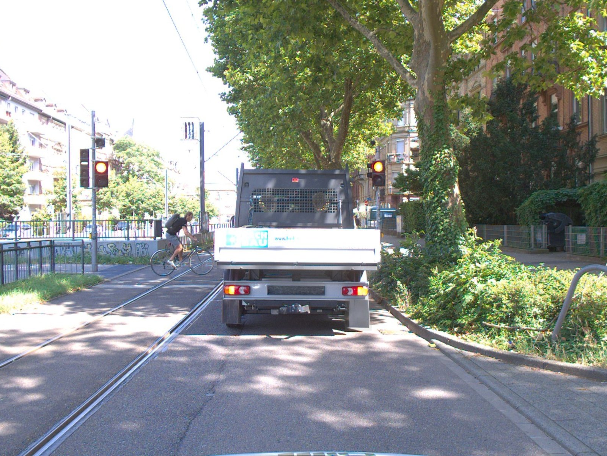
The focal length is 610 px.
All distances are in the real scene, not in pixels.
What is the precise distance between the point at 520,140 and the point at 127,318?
864 inches

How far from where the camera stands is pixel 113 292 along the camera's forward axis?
1315 cm

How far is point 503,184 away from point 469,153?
2.05 m

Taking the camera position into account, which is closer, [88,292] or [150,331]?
[150,331]

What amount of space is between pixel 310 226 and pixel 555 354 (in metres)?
4.21

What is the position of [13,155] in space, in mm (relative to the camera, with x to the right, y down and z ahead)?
(-22834, -5410, 47783)

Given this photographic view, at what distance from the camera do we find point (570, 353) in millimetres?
6340

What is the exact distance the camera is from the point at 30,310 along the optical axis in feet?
33.9

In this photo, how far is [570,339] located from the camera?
6.67 m

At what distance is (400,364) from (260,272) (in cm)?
252

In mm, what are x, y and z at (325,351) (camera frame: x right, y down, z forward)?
(265, 1427, 7461)

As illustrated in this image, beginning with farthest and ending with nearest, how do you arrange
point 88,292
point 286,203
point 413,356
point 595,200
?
point 595,200 > point 88,292 > point 286,203 > point 413,356

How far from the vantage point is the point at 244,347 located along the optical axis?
291 inches

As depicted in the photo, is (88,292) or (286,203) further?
(88,292)

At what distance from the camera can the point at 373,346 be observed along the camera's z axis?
7.51 meters

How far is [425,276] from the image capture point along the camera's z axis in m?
10.8

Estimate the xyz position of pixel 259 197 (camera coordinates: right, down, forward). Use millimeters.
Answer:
(-733, -473, 10094)

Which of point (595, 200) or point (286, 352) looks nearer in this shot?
point (286, 352)

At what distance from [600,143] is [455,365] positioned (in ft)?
87.3

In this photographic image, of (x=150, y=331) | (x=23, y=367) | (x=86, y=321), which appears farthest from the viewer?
(x=86, y=321)

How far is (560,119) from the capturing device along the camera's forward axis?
110 feet

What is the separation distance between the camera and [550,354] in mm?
6430

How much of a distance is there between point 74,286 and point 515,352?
9.83 meters
